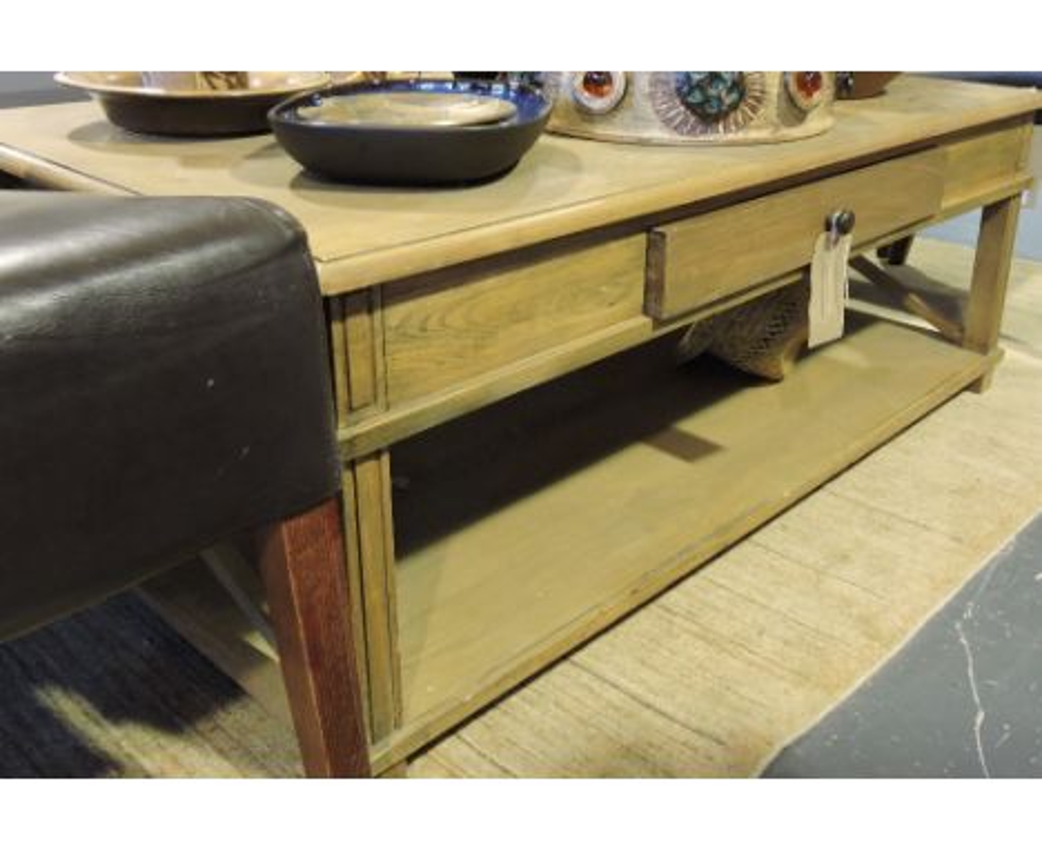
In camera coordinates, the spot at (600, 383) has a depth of 2560 mm.
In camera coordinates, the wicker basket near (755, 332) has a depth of 2521 mm.
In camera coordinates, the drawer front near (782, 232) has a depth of 1972 mm.
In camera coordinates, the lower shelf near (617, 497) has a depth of 2197 mm.
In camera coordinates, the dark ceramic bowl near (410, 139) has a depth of 1669 mm.
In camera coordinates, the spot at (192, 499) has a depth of 1467 mm.
